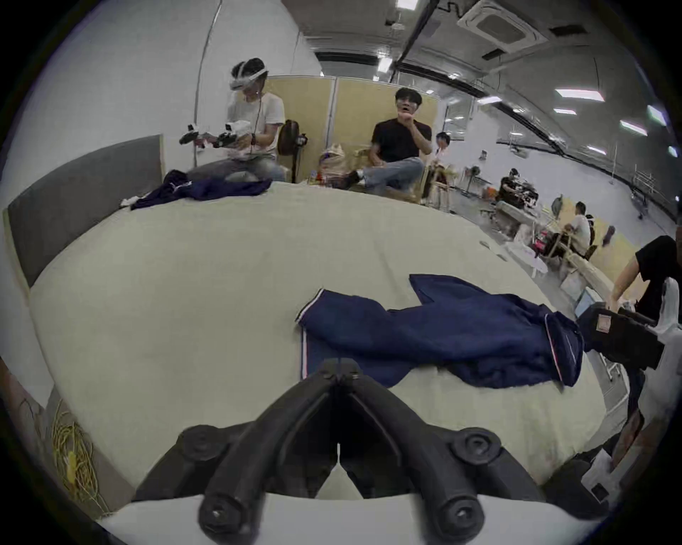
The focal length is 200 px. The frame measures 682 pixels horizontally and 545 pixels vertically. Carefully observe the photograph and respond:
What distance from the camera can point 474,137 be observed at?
513.8cm

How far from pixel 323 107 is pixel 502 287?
1.998 m

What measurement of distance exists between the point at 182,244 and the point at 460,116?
8.512 metres

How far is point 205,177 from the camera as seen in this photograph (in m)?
1.057

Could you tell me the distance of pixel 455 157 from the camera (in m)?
5.696

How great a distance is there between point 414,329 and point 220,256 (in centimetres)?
39.8

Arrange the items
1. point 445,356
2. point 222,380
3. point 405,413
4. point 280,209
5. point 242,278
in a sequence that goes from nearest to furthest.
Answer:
point 405,413, point 222,380, point 445,356, point 242,278, point 280,209

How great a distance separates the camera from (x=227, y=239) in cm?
44.4

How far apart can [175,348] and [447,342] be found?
37.3 centimetres

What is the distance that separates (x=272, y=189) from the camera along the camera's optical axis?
862 mm

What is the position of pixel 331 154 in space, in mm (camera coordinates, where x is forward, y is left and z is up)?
(1641, 89, 1090)

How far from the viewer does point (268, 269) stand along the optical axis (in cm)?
37.1

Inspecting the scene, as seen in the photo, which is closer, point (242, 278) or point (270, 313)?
point (270, 313)

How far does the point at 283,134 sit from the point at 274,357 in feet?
6.203

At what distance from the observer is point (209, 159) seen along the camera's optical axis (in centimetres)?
138.0

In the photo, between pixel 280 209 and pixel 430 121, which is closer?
pixel 280 209

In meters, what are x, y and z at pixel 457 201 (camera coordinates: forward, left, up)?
(4.405, -2.982, 1.857)

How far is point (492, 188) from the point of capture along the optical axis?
5785 millimetres

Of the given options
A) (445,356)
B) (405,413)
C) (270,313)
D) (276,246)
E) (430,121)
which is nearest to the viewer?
(405,413)

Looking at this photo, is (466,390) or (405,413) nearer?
(405,413)

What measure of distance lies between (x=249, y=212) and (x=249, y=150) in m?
0.848

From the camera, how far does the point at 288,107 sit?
1447 millimetres

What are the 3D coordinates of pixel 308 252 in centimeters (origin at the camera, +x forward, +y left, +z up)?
(43.6, 7.1, 4.6)
